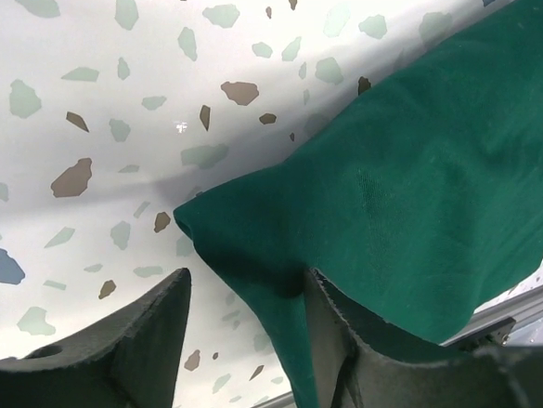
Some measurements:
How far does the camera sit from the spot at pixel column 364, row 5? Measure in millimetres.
196
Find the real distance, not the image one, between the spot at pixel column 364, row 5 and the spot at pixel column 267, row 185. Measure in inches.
4.7
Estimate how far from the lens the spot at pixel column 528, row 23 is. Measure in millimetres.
196
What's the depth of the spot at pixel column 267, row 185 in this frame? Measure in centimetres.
15.6
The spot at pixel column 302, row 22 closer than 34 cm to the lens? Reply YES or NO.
YES
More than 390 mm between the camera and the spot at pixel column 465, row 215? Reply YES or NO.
NO
